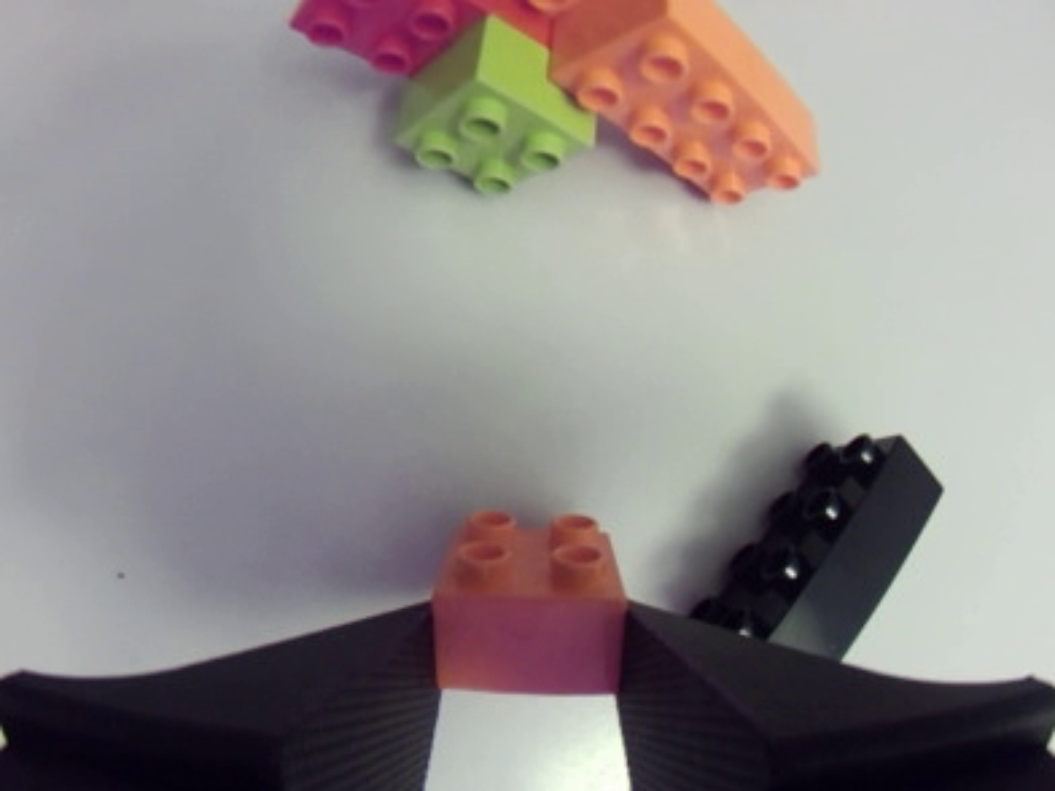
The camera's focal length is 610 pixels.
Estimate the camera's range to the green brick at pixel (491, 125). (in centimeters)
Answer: 11.0 cm
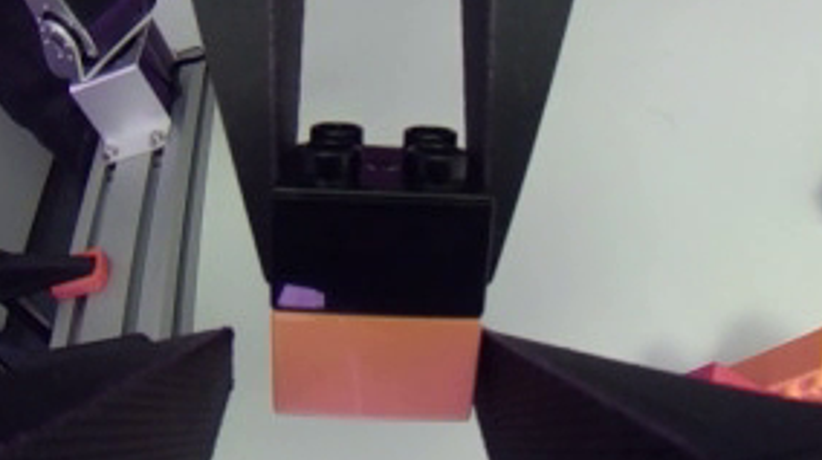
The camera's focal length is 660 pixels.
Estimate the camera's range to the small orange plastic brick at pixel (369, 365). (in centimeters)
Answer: 9.7 cm
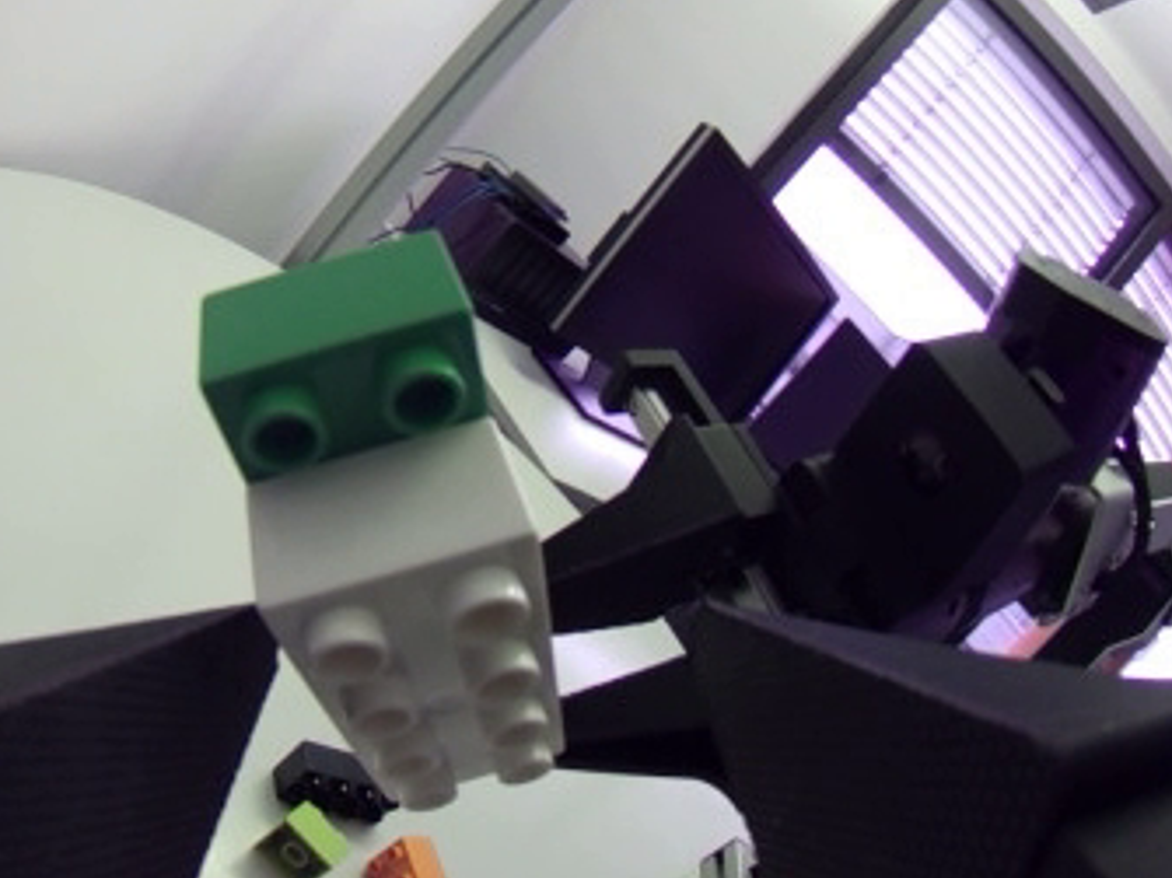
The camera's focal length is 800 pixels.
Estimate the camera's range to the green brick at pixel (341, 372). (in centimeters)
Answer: 8.4 cm
